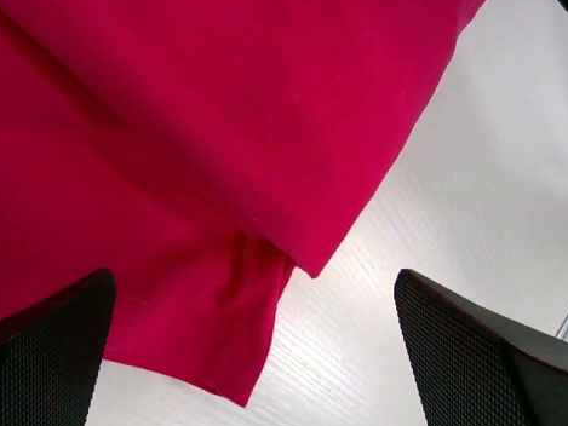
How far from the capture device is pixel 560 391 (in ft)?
0.229

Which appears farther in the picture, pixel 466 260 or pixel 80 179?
pixel 466 260

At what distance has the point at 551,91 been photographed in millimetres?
344

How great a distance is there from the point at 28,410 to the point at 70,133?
0.092 metres

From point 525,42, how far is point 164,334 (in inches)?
11.07

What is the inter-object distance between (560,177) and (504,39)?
149mm

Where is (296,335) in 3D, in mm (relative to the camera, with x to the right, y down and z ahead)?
(6, 63, 241)

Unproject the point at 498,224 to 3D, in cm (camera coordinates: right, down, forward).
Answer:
(15.2, 0.8, 34.3)

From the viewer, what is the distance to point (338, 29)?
0.167 m

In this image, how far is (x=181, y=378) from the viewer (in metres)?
0.203

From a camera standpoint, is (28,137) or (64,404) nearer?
(64,404)

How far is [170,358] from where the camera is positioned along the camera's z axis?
0.647 ft

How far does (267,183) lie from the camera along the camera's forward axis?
170 millimetres

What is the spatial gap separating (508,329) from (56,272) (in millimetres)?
140

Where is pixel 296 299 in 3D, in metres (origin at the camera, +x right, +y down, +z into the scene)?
(0.006, 0.043, 0.235)

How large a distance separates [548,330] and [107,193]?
1.432 feet

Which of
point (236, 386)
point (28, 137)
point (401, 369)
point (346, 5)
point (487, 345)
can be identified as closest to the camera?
point (487, 345)

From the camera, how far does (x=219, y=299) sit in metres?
0.203

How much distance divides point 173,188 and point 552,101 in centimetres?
29.8

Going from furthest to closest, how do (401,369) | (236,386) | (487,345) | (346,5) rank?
1. (401,369)
2. (236,386)
3. (346,5)
4. (487,345)

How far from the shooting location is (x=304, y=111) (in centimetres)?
16.9

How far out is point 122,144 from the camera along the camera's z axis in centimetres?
16.4

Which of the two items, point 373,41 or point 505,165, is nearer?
point 373,41
